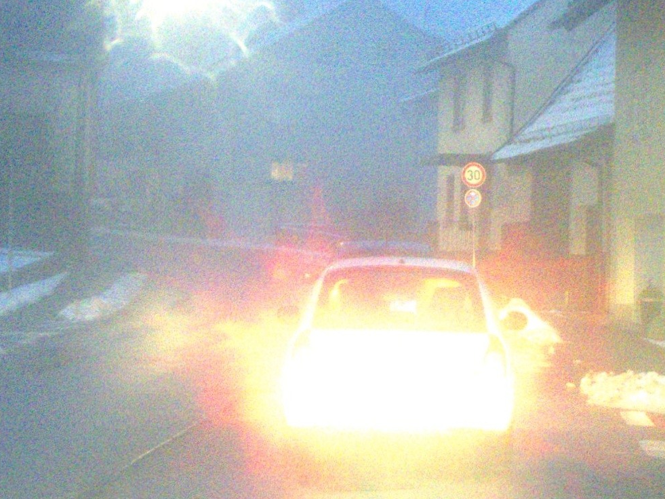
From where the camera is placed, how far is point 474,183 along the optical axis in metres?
56.5

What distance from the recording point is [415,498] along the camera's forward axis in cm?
1483

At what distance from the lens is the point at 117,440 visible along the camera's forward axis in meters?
17.5

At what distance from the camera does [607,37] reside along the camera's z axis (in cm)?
5672

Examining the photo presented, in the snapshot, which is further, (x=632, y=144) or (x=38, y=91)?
(x=38, y=91)

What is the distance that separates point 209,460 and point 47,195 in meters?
50.2

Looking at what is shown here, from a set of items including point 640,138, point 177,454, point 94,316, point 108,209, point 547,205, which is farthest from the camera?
point 108,209

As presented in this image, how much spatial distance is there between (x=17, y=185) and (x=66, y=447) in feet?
137

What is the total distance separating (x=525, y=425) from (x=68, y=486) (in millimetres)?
3046

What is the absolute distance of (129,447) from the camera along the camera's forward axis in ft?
55.0

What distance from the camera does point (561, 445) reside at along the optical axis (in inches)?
710

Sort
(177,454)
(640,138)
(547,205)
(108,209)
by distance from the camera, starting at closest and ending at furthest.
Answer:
(177,454), (640,138), (547,205), (108,209)

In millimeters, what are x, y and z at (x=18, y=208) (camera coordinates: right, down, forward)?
(-7766, -1012, 57767)

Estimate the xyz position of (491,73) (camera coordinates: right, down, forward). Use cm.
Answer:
(387, -426, 5665)

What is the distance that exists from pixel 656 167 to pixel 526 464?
95.5 feet

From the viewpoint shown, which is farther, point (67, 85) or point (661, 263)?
point (67, 85)

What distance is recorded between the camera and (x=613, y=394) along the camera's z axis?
23161 millimetres

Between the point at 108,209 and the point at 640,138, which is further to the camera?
the point at 108,209

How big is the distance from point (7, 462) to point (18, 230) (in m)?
42.9

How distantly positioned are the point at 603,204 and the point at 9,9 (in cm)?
2301

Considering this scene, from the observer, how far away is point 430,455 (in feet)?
49.2

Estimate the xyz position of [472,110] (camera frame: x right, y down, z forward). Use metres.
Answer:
(3.43, -3.38, 56.68)

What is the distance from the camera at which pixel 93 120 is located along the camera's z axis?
217ft
